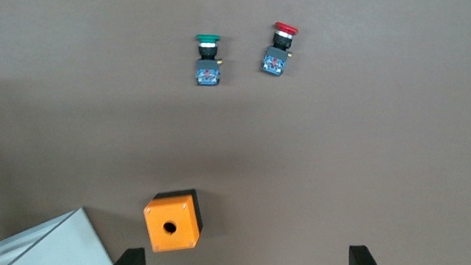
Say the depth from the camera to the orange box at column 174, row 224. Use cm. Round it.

57

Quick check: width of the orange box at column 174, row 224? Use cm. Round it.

9

